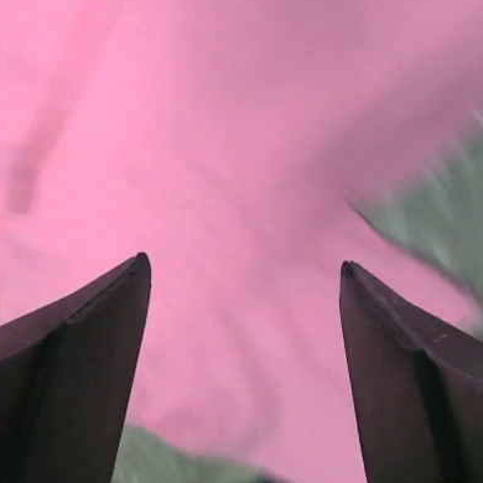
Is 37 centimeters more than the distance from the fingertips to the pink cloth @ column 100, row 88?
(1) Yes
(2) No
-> 1
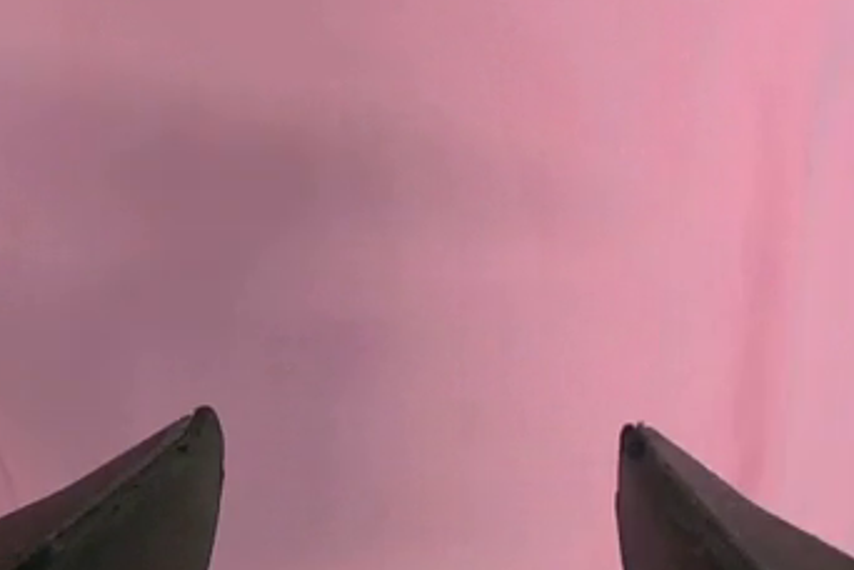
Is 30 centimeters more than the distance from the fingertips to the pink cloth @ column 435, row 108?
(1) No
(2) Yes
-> 2
